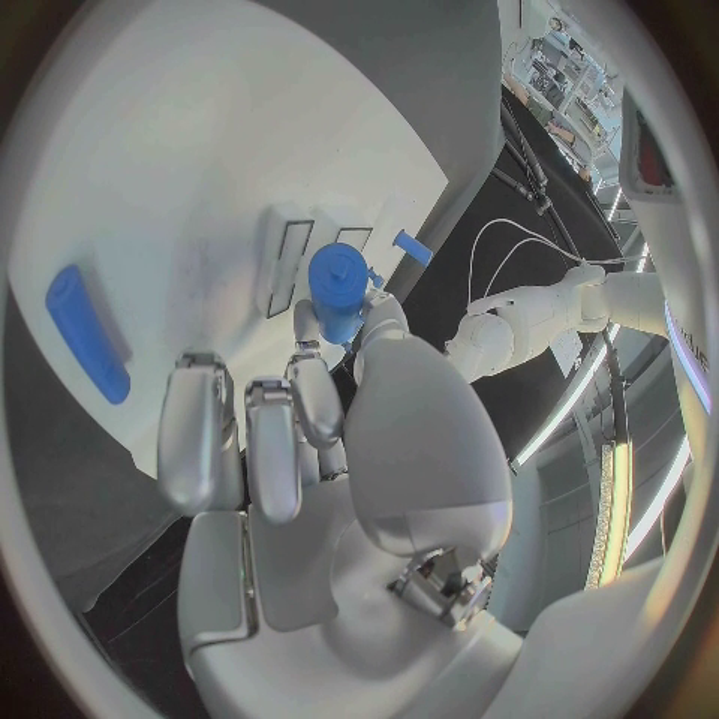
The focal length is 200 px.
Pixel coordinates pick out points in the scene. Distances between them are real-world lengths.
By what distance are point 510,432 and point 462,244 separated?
87.6cm

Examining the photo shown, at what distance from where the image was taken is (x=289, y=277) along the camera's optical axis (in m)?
0.112

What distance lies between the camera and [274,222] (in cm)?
8.4

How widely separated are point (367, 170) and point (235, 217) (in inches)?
3.48

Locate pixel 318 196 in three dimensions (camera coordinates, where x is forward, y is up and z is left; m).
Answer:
(0.099, 0.073, 0.019)

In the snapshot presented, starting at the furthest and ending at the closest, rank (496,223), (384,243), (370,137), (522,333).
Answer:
1. (496,223)
2. (522,333)
3. (384,243)
4. (370,137)

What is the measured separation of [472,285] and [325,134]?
0.701 meters

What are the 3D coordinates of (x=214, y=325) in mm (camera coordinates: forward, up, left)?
(101, 15, 80)

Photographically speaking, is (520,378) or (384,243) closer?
(384,243)

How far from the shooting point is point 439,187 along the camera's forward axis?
226 millimetres

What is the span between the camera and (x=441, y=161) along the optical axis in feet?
0.573

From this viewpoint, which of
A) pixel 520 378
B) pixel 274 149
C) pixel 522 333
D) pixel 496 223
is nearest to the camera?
pixel 274 149

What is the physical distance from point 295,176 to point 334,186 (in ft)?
0.102

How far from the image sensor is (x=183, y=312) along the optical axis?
0.076m

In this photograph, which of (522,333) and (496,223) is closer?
(522,333)

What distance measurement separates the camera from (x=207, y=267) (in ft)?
0.244

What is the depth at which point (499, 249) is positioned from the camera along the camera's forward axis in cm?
52.6

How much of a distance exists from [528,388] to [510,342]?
2.912ft

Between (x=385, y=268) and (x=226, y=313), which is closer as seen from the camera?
(x=226, y=313)

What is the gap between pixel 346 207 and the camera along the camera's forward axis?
0.124 meters

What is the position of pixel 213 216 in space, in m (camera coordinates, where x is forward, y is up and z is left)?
(0.061, 0.045, 0.055)

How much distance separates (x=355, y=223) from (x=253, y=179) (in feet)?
0.227

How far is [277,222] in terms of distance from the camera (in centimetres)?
8.4
